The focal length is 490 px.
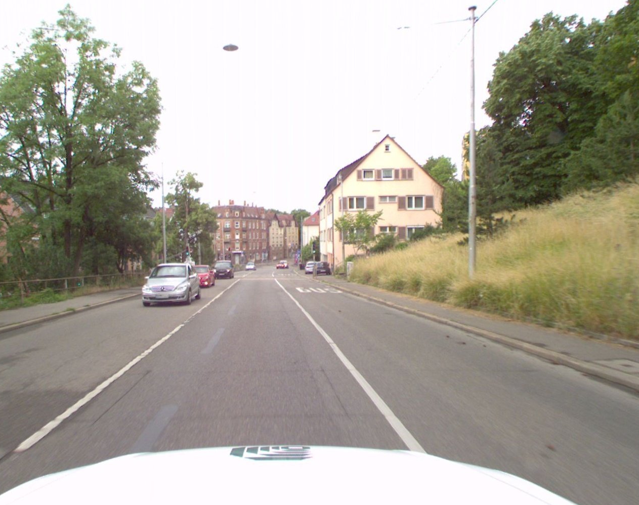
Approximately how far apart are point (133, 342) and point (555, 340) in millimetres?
7742

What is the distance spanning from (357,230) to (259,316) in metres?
36.7

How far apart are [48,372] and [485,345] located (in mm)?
7566

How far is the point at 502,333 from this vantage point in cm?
1020

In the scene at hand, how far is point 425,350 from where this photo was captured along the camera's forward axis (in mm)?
8722

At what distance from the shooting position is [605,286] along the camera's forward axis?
9.48 meters

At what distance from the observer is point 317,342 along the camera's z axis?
9136mm

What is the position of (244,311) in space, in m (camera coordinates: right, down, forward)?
(-2.35, 1.80, 14.86)

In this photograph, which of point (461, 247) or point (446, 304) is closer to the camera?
point (446, 304)

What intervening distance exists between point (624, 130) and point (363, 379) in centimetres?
2185

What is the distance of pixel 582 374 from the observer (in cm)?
714

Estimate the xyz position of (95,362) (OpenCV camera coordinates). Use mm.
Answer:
(-3581, 1720, 7421)

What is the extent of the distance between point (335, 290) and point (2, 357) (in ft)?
65.5

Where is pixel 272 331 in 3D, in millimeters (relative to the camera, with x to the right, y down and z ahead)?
(-1069, 1702, 10638)

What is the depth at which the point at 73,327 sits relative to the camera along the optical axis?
11807mm

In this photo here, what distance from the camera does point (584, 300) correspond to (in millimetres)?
9319

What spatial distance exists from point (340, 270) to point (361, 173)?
35.8 feet

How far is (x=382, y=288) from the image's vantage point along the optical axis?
25.8 meters

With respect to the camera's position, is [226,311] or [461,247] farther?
[461,247]

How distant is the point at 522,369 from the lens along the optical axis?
7430 mm

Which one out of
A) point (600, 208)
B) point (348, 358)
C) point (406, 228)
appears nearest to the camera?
point (348, 358)

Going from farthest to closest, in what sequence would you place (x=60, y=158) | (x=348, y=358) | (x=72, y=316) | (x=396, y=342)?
(x=60, y=158) → (x=72, y=316) → (x=396, y=342) → (x=348, y=358)

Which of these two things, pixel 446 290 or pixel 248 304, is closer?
pixel 446 290
